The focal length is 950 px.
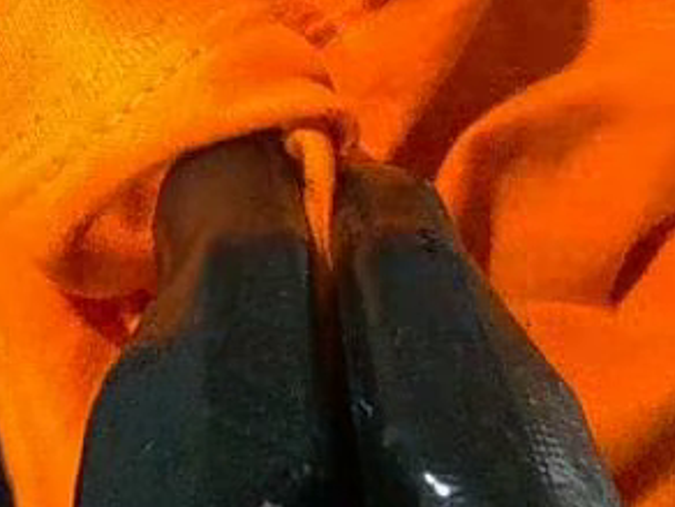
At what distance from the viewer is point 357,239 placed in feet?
0.251

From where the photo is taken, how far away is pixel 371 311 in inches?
2.75

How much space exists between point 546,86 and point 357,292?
73mm

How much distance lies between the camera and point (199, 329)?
0.066 meters

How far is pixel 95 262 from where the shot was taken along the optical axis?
0.099 meters

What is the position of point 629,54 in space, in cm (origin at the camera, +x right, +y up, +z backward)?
(4.4, 3.0, -14.6)

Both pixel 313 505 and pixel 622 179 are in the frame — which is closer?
pixel 313 505

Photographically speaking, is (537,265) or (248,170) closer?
(248,170)

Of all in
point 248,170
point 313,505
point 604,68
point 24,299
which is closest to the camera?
point 313,505

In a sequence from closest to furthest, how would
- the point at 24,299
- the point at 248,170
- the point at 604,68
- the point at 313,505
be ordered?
the point at 313,505 < the point at 248,170 < the point at 24,299 < the point at 604,68

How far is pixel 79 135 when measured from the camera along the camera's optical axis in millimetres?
93

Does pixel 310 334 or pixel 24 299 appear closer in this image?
pixel 310 334

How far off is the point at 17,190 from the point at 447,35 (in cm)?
5.8

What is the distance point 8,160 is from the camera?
9.8cm

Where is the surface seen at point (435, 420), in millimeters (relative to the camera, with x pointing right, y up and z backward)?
(6, -11, -63)

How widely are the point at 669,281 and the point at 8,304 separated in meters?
0.089

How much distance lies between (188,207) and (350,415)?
0.026 meters

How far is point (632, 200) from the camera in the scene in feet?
0.438

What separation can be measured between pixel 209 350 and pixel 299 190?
0.085 ft

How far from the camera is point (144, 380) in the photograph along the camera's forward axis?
6.4 cm

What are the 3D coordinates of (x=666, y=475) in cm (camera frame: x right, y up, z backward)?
(4.1, -2.8, -12.7)

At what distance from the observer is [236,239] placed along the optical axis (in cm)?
7.4

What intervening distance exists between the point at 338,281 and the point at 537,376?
0.017 meters
